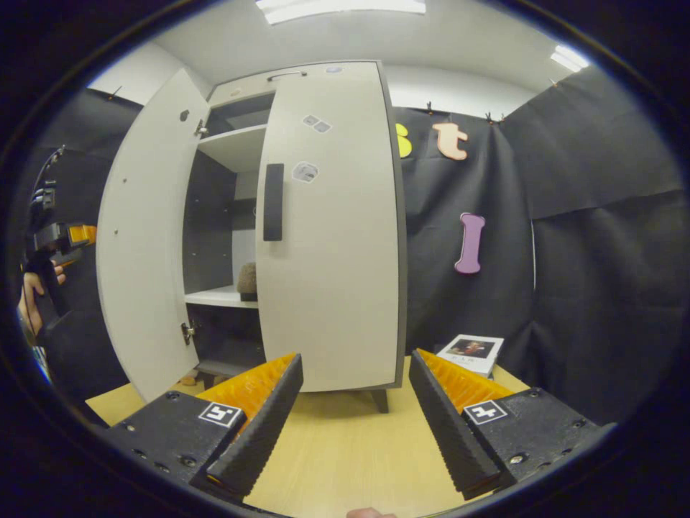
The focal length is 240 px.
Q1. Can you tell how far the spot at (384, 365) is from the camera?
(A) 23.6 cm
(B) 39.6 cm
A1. B

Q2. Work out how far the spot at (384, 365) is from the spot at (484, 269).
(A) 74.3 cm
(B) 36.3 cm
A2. A

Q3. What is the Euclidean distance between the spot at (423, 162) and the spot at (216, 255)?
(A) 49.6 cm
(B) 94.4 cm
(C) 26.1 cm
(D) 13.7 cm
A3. B

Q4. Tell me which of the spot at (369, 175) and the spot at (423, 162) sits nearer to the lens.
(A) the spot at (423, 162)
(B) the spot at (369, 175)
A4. B

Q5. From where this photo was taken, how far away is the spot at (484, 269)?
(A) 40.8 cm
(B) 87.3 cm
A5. B

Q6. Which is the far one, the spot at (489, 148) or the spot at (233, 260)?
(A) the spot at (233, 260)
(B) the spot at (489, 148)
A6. B

